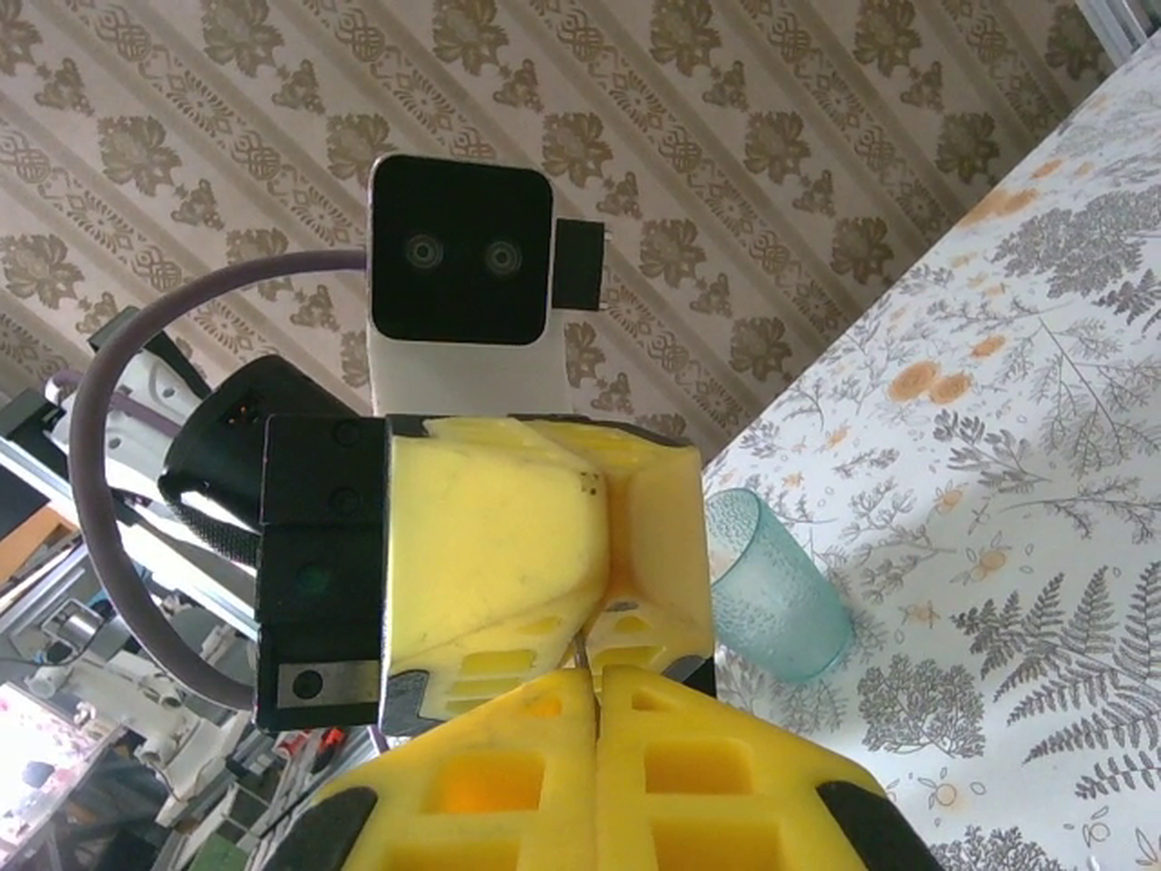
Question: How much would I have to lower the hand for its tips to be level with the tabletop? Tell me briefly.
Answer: I'd estimate 23.7 centimeters.

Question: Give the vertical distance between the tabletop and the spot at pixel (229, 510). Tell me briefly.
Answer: It's 28.9 centimeters up.

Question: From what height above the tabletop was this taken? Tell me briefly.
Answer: It's 28.7 centimeters up.

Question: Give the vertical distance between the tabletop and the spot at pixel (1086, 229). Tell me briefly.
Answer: Its height is 0.0 centimeters.

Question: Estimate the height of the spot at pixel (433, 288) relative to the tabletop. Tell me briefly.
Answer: Its height is 28.9 centimeters.

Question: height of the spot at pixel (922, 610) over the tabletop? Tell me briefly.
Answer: It's 0.0 centimeters up.

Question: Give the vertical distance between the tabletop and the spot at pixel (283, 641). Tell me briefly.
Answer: Its height is 26.2 centimeters.

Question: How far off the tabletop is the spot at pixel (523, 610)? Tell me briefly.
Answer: Its height is 25.5 centimeters.

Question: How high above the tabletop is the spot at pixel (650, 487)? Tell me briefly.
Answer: It's 25.1 centimeters up.

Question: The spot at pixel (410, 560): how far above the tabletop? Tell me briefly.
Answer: It's 26.7 centimeters up.

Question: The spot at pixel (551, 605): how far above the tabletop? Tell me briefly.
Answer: It's 25.3 centimeters up.

